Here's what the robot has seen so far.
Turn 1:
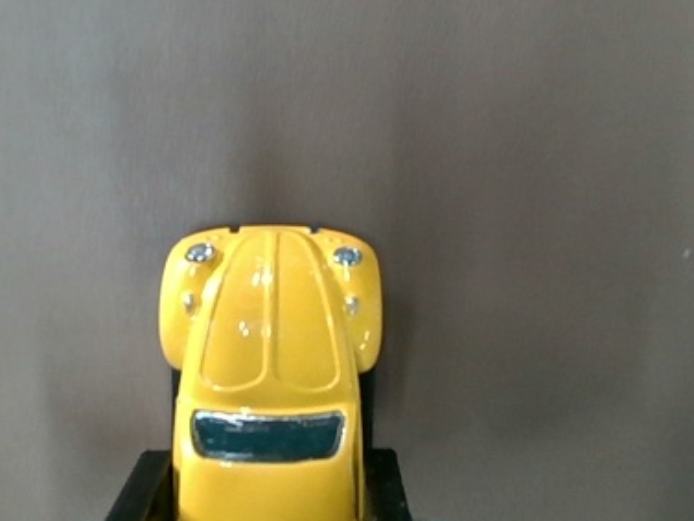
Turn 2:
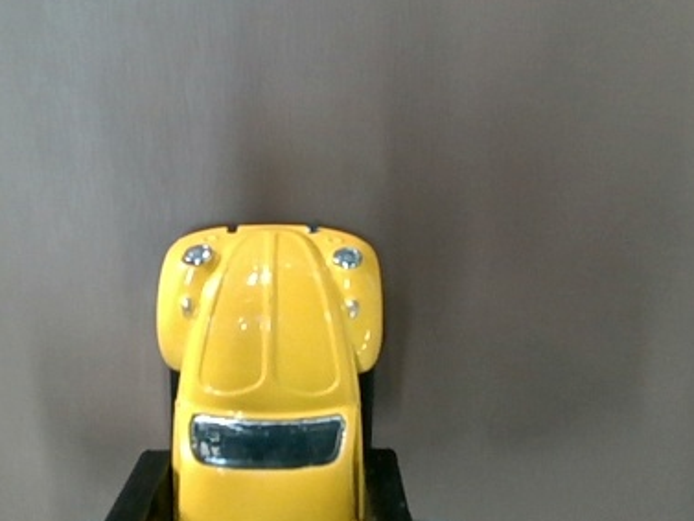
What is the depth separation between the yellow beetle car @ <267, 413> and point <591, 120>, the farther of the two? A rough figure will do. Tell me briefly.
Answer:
About 26 millimeters.
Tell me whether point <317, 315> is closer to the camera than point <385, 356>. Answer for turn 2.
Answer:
Yes
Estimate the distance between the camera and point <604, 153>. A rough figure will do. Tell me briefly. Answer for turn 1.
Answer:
Roughly 168 millimeters.
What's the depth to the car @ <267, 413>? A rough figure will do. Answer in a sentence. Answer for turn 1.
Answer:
That's 139 millimeters.
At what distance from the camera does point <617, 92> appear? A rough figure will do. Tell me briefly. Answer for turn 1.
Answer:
166 millimeters from the camera.
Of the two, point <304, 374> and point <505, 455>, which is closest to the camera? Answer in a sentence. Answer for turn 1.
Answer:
Point <304, 374> is closer.
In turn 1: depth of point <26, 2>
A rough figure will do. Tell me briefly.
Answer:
Depth: 152 millimeters.
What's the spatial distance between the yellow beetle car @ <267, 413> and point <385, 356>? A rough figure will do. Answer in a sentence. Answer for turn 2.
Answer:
I get 42 millimeters.
